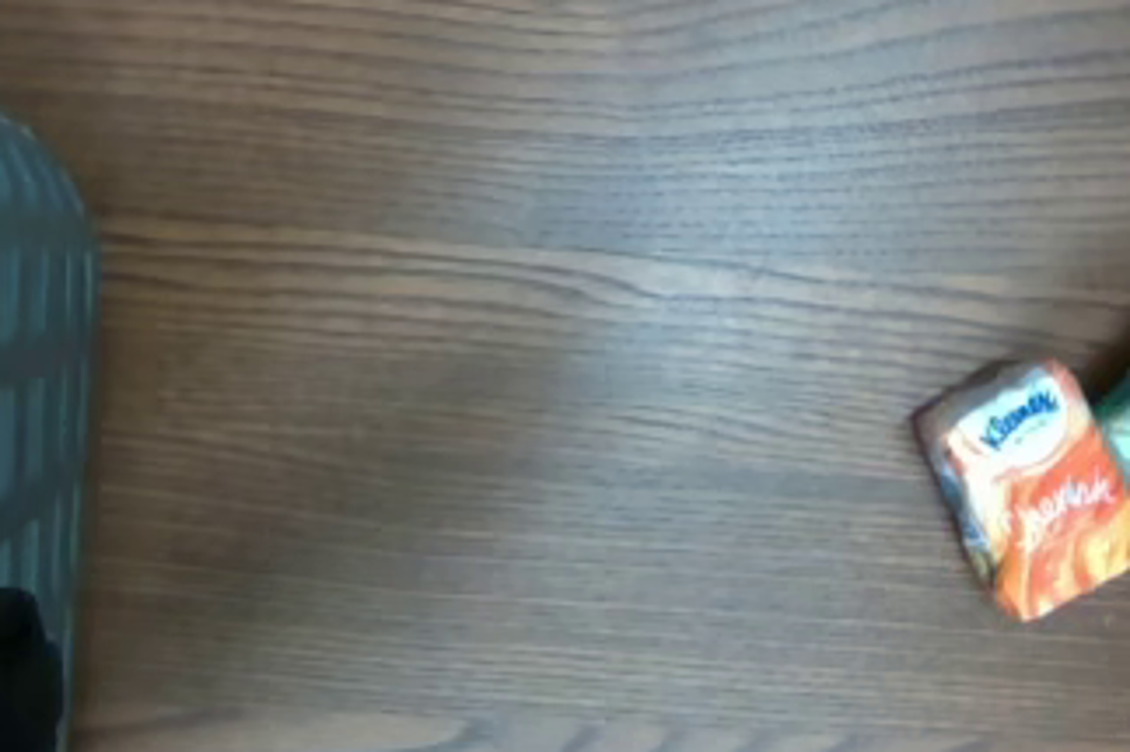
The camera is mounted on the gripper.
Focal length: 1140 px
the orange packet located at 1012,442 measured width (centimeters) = 5.5
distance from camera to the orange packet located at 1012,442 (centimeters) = 37.6
